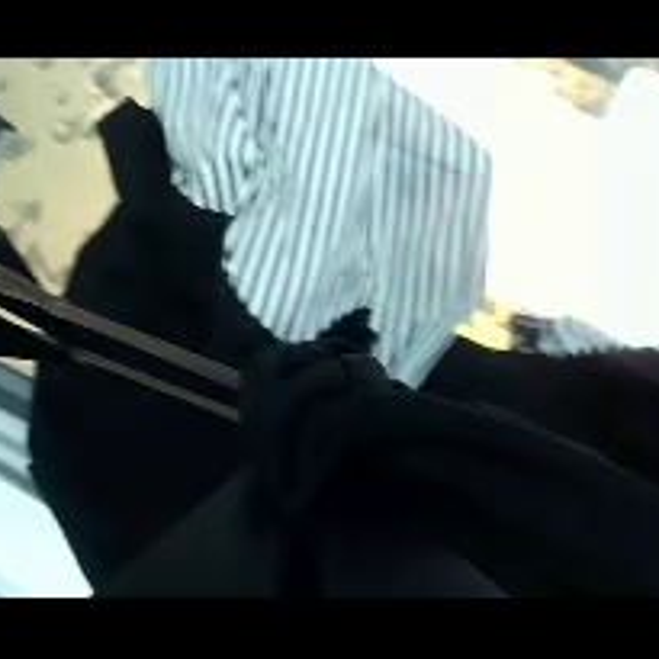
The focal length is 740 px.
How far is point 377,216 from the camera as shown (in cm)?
44.3

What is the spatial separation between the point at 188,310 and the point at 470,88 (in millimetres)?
218

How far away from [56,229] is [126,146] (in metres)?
0.107

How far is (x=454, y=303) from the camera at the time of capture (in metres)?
0.444

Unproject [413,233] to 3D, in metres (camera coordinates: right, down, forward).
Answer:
(0.049, -0.057, 0.444)

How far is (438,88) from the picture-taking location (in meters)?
0.459

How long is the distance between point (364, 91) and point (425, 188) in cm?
6.8

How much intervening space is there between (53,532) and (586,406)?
376 millimetres

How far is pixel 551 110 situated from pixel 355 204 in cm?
12.7

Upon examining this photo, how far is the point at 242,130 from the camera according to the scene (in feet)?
1.416

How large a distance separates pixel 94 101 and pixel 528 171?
12.11 inches

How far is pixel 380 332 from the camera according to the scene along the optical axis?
44.4 cm

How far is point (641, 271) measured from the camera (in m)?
0.426

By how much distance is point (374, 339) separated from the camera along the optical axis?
1.451 ft

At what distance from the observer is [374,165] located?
44.2 centimetres

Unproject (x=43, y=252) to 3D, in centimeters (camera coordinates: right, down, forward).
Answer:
(-21.0, -5.7, 53.5)

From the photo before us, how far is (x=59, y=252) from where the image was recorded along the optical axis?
0.531 meters

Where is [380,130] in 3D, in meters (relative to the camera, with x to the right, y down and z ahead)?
(0.030, -0.118, 0.446)
